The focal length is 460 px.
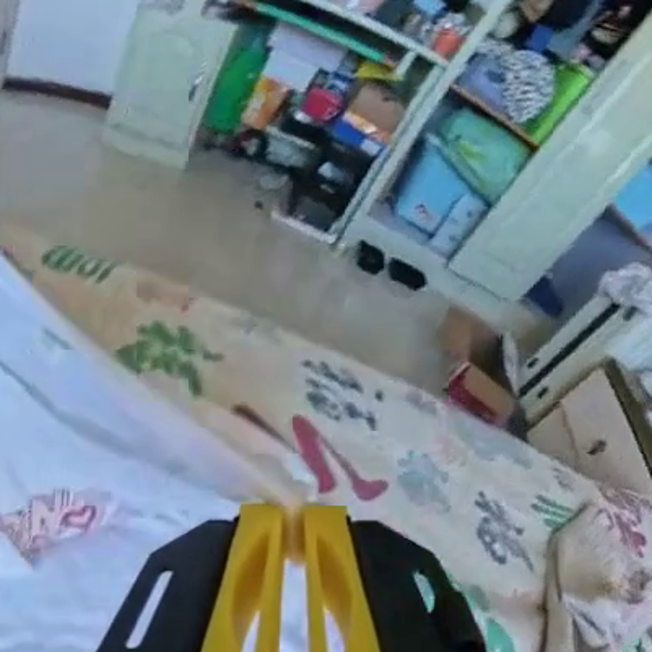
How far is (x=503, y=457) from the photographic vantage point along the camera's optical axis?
26.39 inches

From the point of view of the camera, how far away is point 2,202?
4.446 feet

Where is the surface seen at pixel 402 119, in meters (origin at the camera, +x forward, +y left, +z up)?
(1.829, -0.300, 0.837)

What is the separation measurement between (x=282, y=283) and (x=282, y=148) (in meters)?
1.094

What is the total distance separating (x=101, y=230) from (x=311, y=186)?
86.7 cm

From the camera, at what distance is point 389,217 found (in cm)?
215.4

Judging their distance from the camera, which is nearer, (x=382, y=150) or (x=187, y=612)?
(x=187, y=612)

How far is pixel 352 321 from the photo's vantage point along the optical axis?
5.392 feet

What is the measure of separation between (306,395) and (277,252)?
1.295 metres

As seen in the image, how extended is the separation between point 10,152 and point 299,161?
133.0cm

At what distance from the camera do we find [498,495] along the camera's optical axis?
592 mm

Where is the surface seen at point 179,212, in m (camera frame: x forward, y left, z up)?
(1.710, 0.523, 0.447)

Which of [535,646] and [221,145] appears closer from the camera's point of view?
[535,646]

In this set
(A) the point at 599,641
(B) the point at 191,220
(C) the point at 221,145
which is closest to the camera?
(A) the point at 599,641

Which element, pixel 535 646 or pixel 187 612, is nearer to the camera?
pixel 187 612

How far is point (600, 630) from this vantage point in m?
0.424

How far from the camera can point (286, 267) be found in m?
1.721

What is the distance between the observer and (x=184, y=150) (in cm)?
195.1

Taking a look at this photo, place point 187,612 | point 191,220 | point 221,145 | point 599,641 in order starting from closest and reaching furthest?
point 187,612
point 599,641
point 191,220
point 221,145

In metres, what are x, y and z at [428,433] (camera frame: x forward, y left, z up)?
(0.610, -0.141, -0.139)

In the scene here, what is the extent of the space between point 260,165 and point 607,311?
174.7 centimetres

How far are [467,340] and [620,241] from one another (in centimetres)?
120.8

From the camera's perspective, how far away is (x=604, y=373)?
51.26 inches
